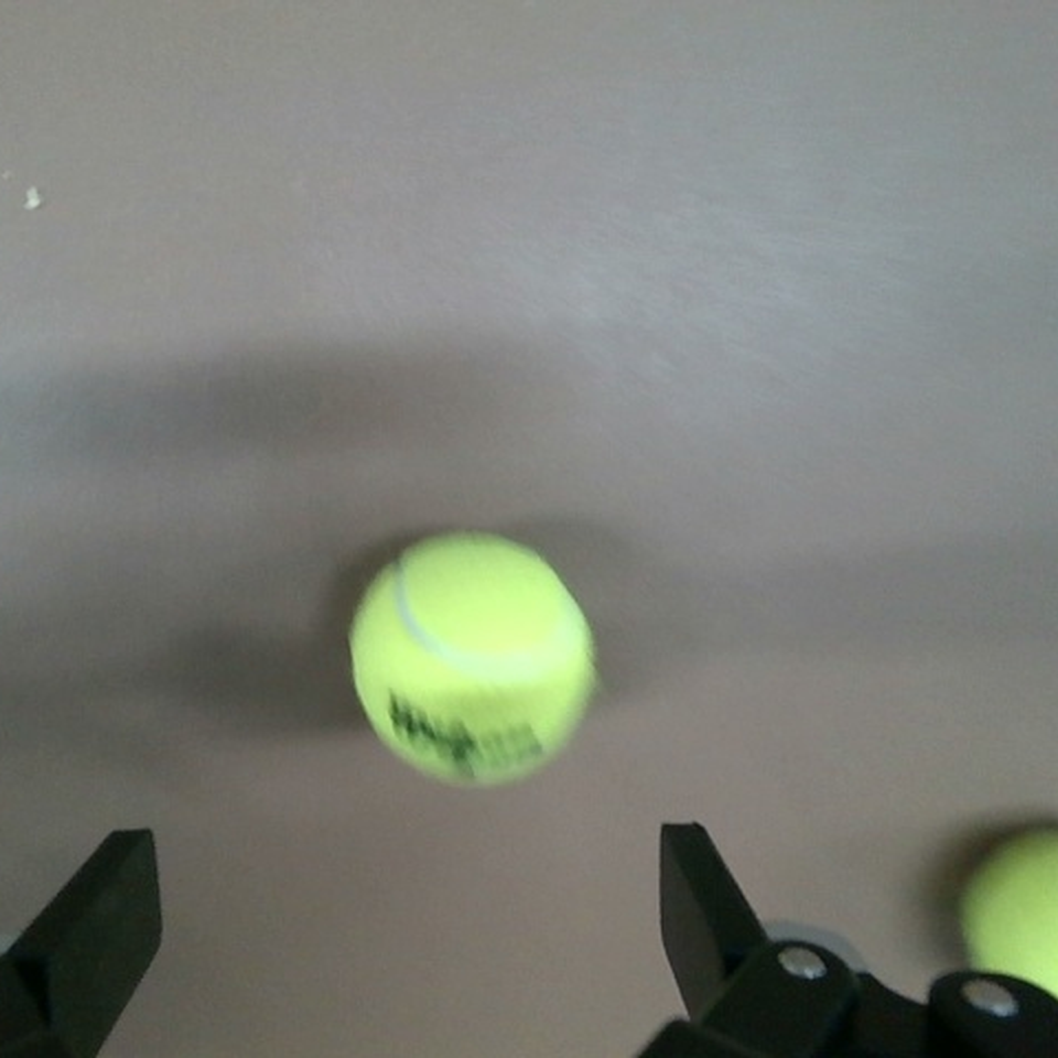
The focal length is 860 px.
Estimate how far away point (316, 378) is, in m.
0.267
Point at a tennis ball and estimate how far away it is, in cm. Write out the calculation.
Location: (472, 640)
Edges: (387, 744), (555, 576)
Size in the image = √((555 − 387)² + (744 − 576)²) = 238 px
Real size ≈ 6.7 cm
Distance from the camera = focal length × real size ÷ size in the image = 860 × 6.7 ÷ 238 = 24.2 cm
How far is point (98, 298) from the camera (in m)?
0.264
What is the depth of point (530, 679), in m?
0.231
